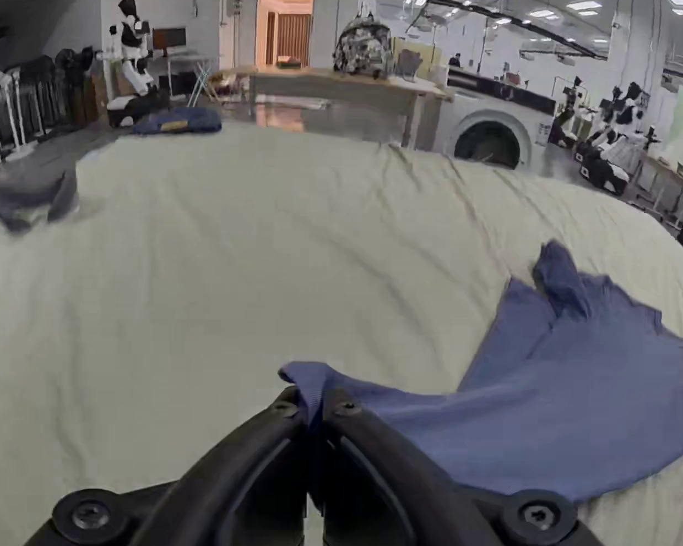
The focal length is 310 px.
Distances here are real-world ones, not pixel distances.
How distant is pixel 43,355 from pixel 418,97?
139.7 centimeters
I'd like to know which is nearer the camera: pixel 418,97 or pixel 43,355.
pixel 43,355
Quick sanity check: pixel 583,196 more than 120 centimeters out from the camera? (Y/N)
N
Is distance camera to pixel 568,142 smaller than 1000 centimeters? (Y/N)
Y
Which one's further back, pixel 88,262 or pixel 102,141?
pixel 102,141
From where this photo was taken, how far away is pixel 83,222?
37.7 centimeters
